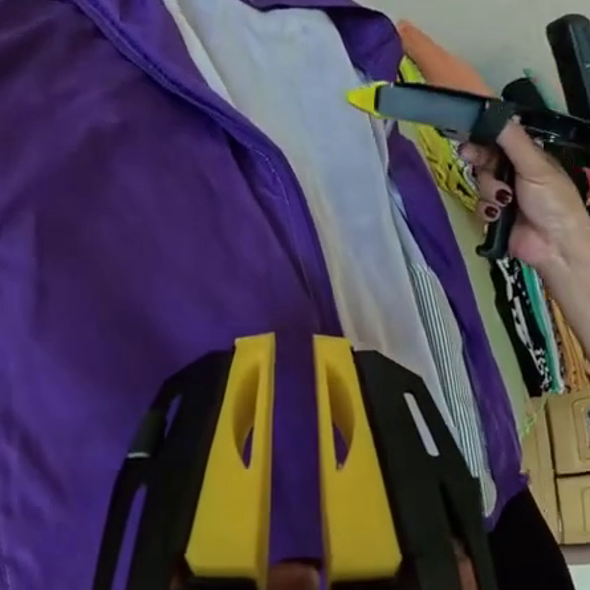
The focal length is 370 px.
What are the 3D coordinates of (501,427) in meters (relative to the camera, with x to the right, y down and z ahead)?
(0.249, 0.151, 0.386)

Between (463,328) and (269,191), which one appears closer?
(269,191)

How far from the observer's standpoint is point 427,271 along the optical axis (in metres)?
0.347

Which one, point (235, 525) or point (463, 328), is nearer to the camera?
point (235, 525)

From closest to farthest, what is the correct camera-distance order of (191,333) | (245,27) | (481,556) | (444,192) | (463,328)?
(481,556), (191,333), (245,27), (463,328), (444,192)

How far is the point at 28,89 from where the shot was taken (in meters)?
0.161

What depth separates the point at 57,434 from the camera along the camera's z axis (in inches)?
4.73

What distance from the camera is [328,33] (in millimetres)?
375

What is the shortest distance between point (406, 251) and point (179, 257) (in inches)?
8.90

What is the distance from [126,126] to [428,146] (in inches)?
20.35

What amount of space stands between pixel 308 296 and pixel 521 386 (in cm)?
52.3

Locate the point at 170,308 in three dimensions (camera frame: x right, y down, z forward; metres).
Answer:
(-0.059, 0.005, 0.173)

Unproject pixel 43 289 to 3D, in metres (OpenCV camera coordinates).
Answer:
(-0.105, -0.006, 0.136)

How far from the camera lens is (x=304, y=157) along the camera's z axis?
29.5cm

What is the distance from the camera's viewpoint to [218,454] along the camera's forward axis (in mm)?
77

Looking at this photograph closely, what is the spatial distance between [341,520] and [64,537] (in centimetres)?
11.5

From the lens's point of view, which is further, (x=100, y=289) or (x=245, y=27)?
(x=245, y=27)

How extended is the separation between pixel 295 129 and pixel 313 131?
22mm

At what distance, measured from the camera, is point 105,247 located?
0.532 ft

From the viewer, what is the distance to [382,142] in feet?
1.237

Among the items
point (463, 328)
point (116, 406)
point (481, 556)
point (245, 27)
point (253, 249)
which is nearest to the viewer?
point (481, 556)

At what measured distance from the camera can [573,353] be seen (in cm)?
55.8

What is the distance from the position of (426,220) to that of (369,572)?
0.369 metres
